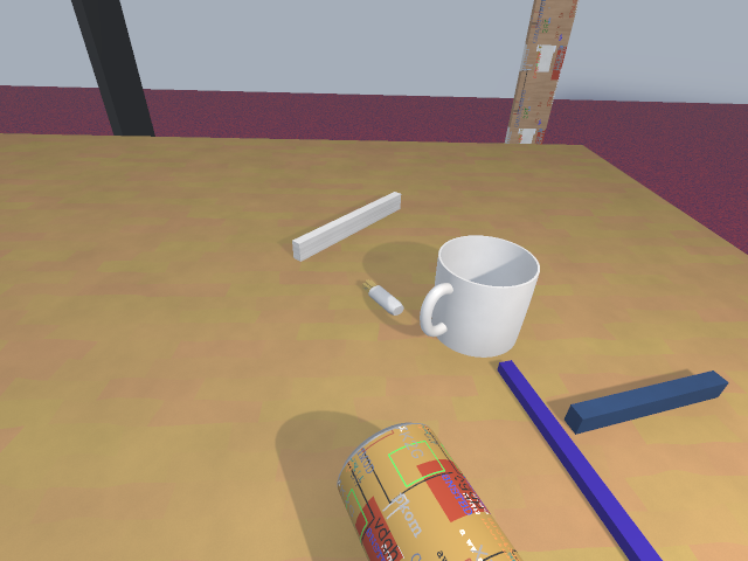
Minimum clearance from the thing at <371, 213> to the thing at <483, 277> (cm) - 17 centimetres
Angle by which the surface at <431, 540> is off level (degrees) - 18°
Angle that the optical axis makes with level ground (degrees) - 35°
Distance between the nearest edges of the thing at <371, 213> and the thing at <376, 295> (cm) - 9 centimetres
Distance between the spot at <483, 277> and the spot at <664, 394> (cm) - 18 centimetres
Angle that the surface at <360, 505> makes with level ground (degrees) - 63°
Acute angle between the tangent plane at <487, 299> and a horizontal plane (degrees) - 89°
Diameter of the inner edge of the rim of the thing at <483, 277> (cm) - 8 centimetres
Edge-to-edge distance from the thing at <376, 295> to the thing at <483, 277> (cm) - 3 centimetres
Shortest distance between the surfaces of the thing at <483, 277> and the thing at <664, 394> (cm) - 8 centimetres
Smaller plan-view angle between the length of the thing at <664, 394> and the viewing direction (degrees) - 73°
